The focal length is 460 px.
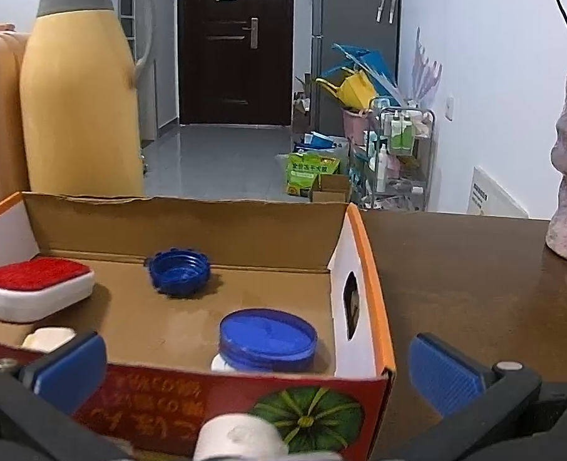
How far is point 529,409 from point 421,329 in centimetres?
28.4

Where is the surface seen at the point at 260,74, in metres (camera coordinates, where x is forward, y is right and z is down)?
(4.383, -0.219, -1.517)

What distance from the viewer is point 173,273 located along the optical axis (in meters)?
0.387

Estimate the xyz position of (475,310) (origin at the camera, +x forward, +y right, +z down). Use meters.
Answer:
(0.376, 0.167, 0.069)

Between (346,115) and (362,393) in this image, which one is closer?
(362,393)

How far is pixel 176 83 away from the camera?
175.74 inches

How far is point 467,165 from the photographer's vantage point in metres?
1.514

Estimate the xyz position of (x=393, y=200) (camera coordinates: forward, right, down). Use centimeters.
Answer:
(207.5, 49.8, -13.6)

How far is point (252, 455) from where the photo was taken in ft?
0.612

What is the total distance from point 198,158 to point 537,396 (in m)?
3.684

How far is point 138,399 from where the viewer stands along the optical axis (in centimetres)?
20.9

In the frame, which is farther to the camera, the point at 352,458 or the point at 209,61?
the point at 209,61

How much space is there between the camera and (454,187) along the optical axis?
1655 millimetres

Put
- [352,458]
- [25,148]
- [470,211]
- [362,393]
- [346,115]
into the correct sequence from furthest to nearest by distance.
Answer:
[346,115]
[470,211]
[25,148]
[352,458]
[362,393]

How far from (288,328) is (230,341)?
0.148ft

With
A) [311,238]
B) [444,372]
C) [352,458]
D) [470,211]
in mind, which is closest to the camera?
[444,372]

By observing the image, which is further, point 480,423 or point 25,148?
point 25,148

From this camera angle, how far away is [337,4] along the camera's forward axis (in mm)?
2660

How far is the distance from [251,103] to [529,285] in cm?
433.2

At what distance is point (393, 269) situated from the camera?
0.447 metres

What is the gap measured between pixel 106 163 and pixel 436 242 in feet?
1.230

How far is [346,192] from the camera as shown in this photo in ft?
7.136

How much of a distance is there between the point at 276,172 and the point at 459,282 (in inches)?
117.28
